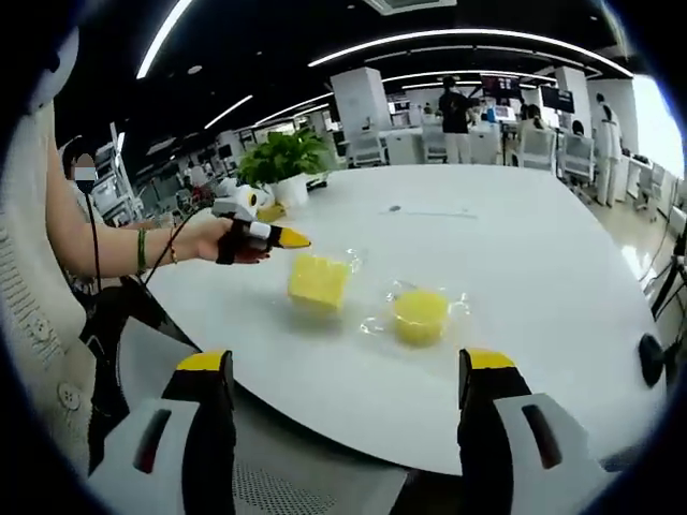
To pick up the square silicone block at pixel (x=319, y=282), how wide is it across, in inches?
3.7in
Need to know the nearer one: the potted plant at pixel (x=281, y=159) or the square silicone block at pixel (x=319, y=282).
The square silicone block
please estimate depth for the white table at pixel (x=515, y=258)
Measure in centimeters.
36.2cm
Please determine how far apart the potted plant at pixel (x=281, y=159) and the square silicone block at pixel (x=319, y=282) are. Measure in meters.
0.570m
